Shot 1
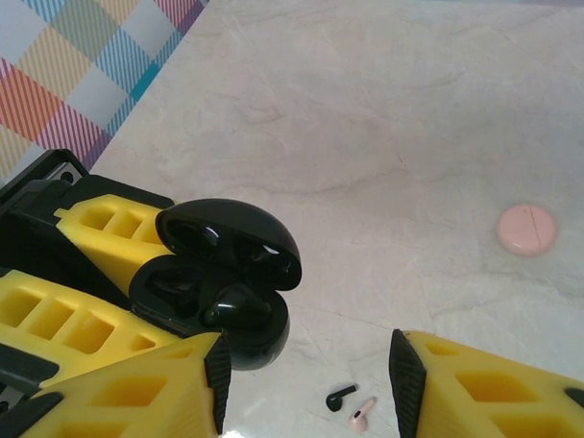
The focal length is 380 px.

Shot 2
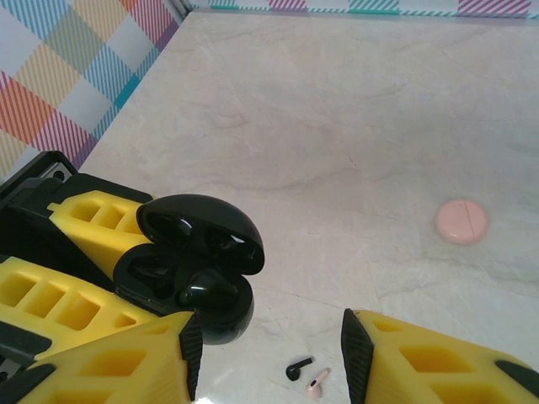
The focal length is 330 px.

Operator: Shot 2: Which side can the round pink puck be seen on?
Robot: Right.
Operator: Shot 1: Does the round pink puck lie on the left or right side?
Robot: Right.
